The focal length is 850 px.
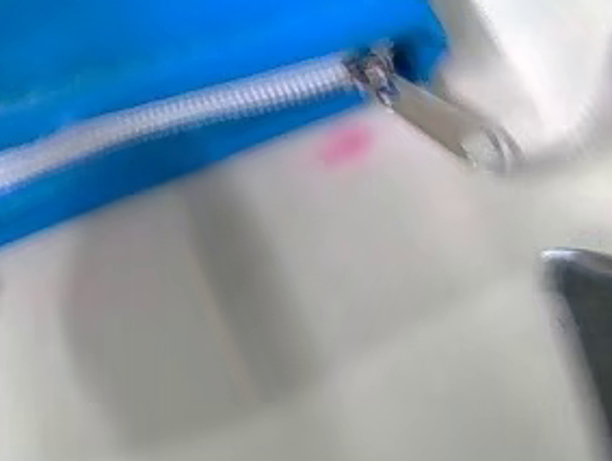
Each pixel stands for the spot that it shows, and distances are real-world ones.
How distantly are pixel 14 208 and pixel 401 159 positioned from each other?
0.06 m

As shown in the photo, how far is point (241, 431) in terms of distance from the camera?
114 mm

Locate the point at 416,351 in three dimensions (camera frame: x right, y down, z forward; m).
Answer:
(0.015, 0.016, 0.119)

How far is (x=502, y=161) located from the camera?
0.13 metres

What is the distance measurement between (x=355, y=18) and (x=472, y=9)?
0.103 feet

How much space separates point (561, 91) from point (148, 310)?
0.07 metres

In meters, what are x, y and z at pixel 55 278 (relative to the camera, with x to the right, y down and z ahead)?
(-0.036, 0.007, 0.120)

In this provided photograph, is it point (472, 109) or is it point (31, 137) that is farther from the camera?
point (472, 109)

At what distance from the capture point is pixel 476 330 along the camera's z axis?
0.12 metres

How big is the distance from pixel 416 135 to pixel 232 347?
0.136ft

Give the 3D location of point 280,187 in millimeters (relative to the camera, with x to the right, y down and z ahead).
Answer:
(-4, -6, 127)

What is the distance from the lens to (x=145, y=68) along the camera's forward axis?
10.7cm

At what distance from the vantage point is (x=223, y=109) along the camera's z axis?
113 millimetres

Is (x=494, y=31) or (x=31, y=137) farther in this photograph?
(x=494, y=31)

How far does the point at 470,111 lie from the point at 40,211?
0.212 feet

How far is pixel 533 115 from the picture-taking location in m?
0.13

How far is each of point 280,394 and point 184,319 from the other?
1.7 cm

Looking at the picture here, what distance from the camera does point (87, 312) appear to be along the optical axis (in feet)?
0.39

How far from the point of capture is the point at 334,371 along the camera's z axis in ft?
0.39

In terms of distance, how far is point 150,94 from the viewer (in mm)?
107
